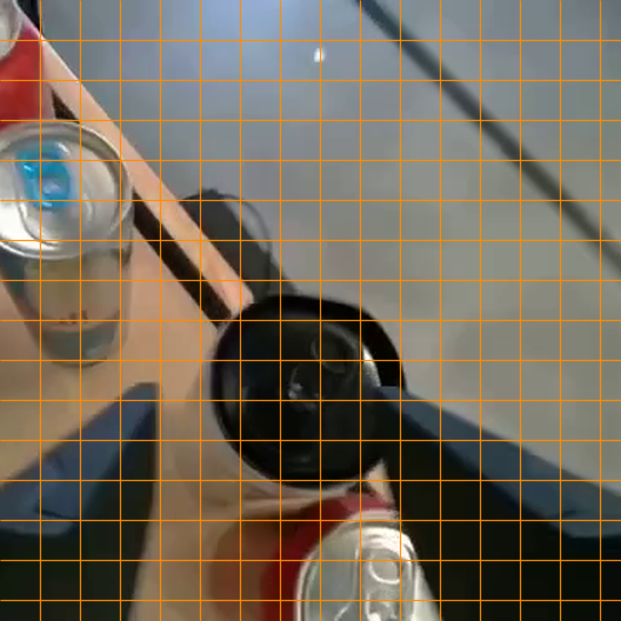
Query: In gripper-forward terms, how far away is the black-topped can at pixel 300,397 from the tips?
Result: ~3.5 cm
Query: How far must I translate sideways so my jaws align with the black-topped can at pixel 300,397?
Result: Right: 0.8 cm
